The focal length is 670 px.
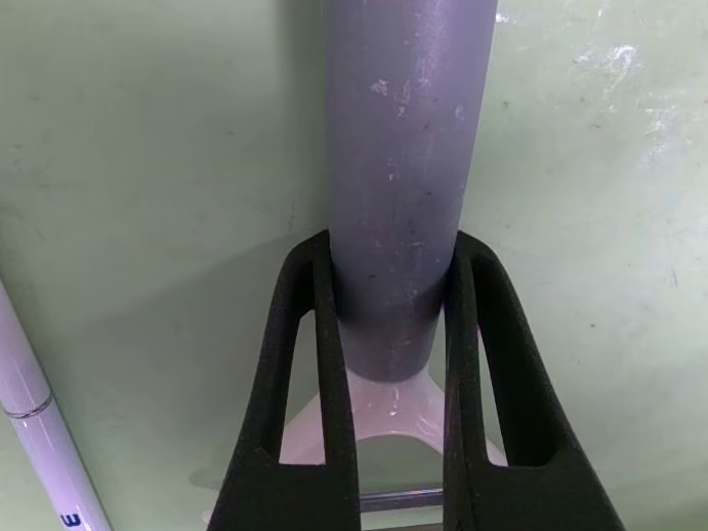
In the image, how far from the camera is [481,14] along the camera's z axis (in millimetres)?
99

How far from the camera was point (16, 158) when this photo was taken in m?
0.106

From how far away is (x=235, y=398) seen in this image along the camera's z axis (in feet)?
0.450

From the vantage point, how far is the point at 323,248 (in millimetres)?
123

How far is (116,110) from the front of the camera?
0.340ft

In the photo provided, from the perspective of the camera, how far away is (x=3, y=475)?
0.144 metres

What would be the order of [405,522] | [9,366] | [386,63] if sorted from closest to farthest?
[386,63] < [9,366] < [405,522]

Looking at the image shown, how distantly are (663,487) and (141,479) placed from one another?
0.124 m

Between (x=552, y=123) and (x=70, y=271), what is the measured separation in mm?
87

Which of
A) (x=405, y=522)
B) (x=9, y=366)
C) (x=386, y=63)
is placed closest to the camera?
(x=386, y=63)

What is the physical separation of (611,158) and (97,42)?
8.4 centimetres

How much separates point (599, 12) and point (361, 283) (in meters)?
0.061

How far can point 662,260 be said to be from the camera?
0.126 m

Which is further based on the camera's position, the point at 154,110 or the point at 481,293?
the point at 481,293

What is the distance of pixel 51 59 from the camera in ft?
0.324

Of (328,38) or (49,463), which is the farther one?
(49,463)

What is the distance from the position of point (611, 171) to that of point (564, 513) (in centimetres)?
5.8

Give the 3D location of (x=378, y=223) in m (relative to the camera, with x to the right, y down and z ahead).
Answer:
(0.004, -0.007, 0.119)

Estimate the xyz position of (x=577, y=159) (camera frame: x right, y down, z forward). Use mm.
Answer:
(37, -18, 114)

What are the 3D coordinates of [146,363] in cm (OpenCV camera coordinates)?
(-4.2, 2.0, 13.0)

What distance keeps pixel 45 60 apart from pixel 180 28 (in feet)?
0.070

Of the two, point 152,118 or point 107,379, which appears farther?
point 107,379

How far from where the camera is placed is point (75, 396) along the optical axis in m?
0.134
